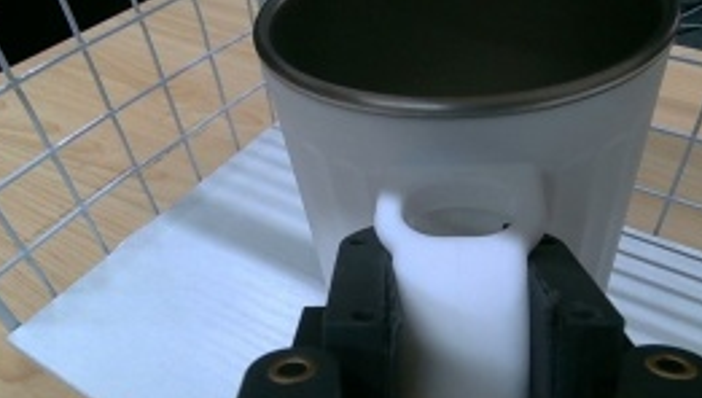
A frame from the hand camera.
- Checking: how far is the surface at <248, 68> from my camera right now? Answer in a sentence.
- I'd estimate 36.4 centimeters.
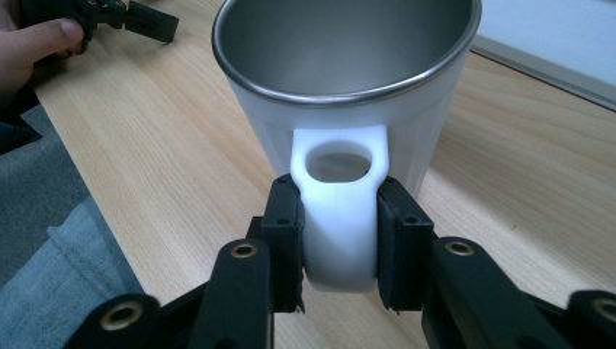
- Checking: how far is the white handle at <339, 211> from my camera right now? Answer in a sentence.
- I'd estimate 7.8 centimeters.
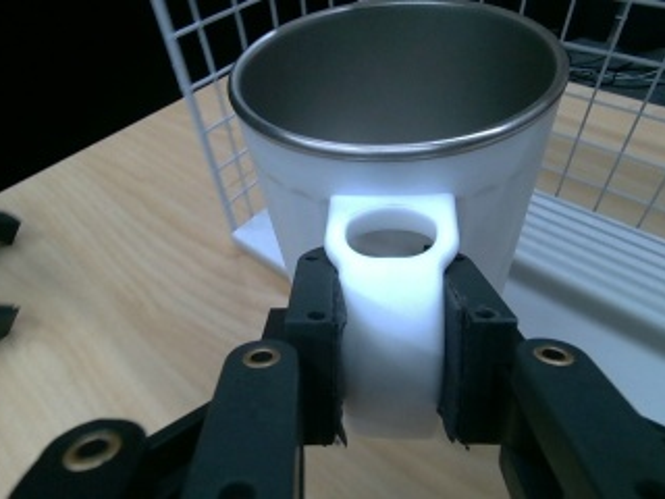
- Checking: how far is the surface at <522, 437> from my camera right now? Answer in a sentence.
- I'd estimate 6.8 centimeters.
